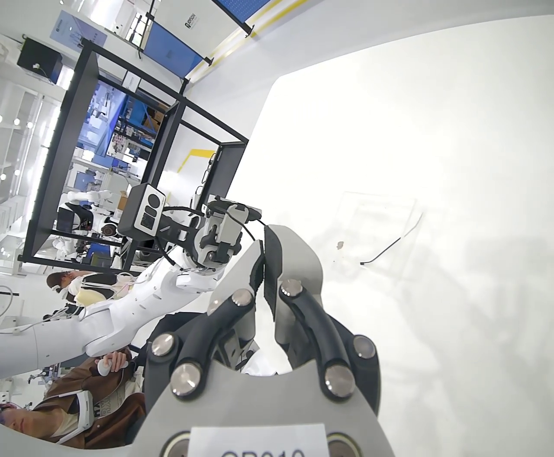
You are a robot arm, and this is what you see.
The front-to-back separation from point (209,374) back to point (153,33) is 148.4 in.
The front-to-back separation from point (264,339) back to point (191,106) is 19.3 in.
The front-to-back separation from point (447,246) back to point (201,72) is 170.6 in.
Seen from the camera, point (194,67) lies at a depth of 177.3 in.
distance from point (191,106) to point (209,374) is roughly 41.4 in
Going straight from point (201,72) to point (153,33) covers 44.4 in.
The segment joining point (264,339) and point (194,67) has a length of 233.5 in.
